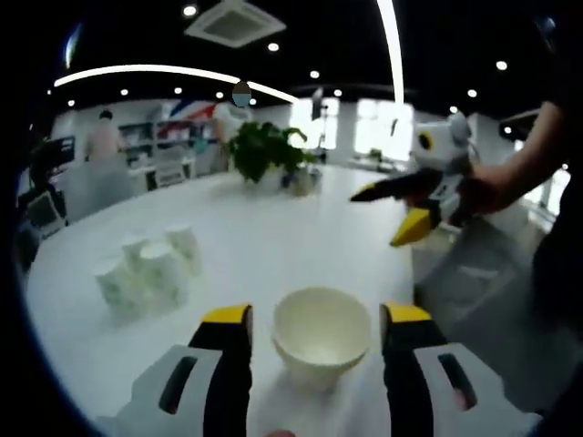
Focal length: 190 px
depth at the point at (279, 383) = 0.14 meters
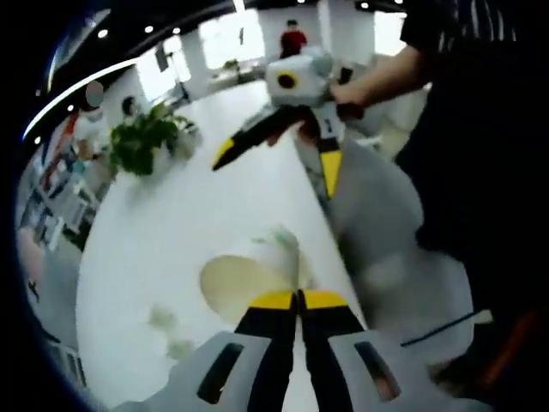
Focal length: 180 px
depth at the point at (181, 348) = 0.22 meters
